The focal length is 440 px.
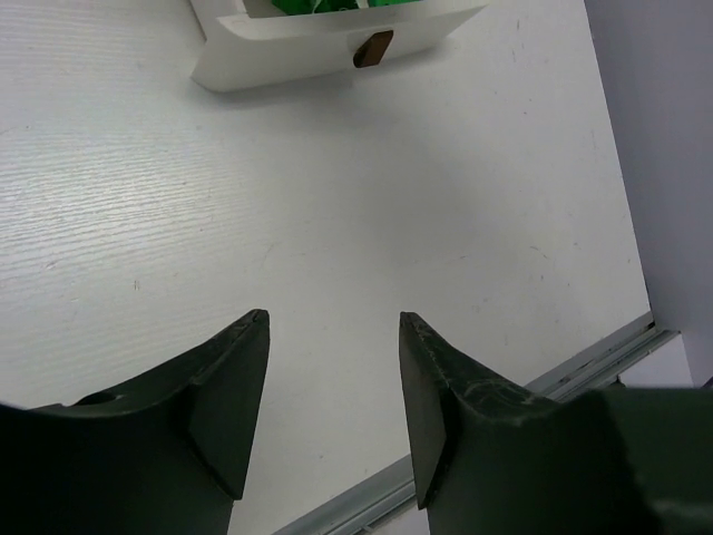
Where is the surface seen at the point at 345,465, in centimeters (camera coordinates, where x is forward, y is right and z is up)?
(35.8, -0.2, -15.9)

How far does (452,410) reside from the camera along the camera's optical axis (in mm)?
74

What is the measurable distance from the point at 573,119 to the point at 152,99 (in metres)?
0.512

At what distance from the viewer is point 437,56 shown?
44.9 centimetres

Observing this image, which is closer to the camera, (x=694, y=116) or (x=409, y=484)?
(x=409, y=484)

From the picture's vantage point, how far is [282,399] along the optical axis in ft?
1.099

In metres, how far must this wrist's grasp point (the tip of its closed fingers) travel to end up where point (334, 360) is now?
0.218

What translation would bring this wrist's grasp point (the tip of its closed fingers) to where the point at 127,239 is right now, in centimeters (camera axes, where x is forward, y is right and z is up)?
(13.9, -14.1, 3.8)

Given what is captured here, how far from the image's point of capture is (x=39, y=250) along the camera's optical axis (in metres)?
0.263

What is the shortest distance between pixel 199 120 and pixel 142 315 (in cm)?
14.6

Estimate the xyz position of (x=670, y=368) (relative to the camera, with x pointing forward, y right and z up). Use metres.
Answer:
(0.640, 0.476, -0.143)

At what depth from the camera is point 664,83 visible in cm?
60.5

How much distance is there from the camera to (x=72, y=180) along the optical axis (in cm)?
27.5

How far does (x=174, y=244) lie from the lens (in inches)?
11.94

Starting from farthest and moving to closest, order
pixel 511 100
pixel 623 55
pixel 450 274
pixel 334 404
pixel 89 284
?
pixel 623 55
pixel 511 100
pixel 450 274
pixel 334 404
pixel 89 284

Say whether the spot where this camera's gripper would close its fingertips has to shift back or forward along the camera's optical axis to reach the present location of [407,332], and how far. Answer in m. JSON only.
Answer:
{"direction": "back", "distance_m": 0.021}

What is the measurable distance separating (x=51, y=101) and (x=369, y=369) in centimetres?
29.9

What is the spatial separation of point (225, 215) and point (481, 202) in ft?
0.900

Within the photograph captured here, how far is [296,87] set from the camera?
36.2cm

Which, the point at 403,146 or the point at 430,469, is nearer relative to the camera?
the point at 430,469

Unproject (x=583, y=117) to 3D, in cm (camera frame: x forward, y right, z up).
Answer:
(58.1, 31.5, 20.7)

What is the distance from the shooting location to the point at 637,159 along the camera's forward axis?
64.8cm

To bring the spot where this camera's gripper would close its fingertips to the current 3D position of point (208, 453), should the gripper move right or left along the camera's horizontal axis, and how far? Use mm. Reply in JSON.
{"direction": "left", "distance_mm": 22}

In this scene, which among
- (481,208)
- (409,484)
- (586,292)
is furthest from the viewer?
(586,292)

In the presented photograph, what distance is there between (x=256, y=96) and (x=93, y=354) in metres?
0.221

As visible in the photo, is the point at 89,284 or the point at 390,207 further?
the point at 390,207

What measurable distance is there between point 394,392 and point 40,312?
273 millimetres
